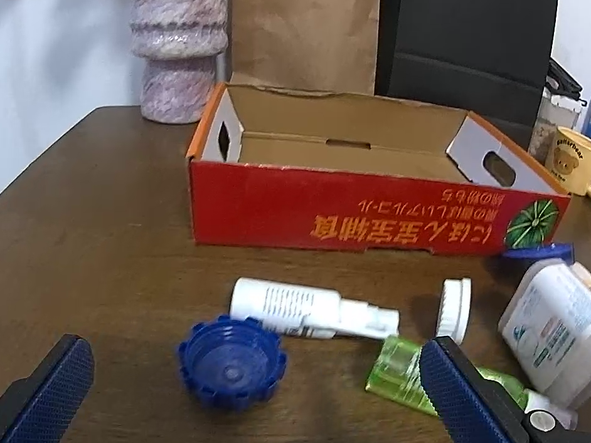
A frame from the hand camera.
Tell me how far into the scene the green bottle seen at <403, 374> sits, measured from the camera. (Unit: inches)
approximately 6.6in
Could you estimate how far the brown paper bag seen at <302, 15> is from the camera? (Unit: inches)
approximately 18.0in
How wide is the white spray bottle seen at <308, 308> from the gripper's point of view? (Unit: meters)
approximately 0.028m
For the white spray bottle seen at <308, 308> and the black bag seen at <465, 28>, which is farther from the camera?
the black bag
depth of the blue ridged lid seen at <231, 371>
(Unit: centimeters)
approximately 18.7cm
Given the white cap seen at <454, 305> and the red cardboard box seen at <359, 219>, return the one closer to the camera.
the white cap
